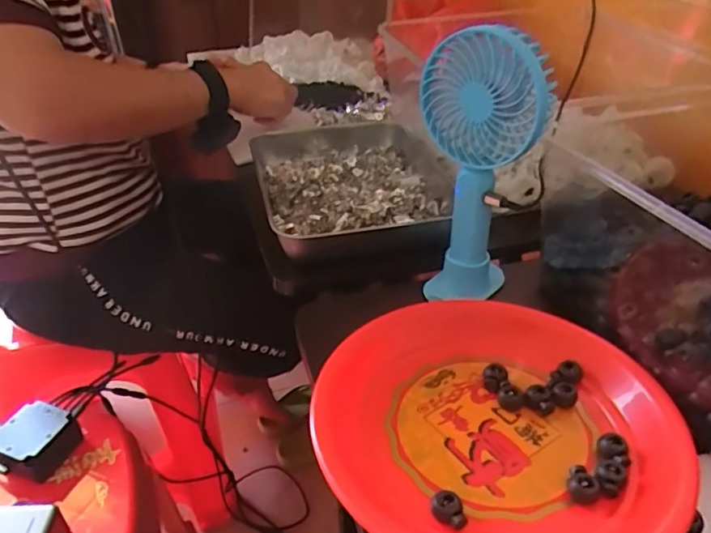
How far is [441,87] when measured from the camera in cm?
43.3

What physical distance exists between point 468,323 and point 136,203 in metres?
0.552

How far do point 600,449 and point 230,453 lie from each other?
3.401 ft

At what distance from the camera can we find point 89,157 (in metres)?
0.714

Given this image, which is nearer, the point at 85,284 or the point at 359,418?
the point at 359,418

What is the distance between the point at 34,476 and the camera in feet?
2.211

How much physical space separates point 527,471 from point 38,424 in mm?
617

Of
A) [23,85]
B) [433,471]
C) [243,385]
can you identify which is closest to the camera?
[433,471]

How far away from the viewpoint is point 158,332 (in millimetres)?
765

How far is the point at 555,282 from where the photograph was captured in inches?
19.01

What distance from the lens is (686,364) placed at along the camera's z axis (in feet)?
1.187

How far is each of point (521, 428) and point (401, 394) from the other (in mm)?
84

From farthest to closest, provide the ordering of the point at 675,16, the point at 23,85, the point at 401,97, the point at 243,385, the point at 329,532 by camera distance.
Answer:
the point at 243,385 → the point at 329,532 → the point at 401,97 → the point at 675,16 → the point at 23,85

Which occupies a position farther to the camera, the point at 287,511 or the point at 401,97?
the point at 287,511

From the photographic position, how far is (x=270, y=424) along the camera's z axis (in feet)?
4.090

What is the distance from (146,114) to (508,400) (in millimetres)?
435

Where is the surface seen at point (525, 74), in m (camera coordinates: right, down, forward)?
(0.117, -0.132, 0.383)

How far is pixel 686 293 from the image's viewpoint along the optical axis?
394mm

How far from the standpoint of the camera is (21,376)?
81.9 cm

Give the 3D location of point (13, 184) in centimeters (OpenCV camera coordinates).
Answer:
(-40.7, -9.8, 66.0)

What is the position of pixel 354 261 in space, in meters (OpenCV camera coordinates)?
(-0.001, -0.005, 0.523)

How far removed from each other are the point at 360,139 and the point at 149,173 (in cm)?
34.5

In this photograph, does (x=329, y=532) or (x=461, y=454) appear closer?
(x=461, y=454)
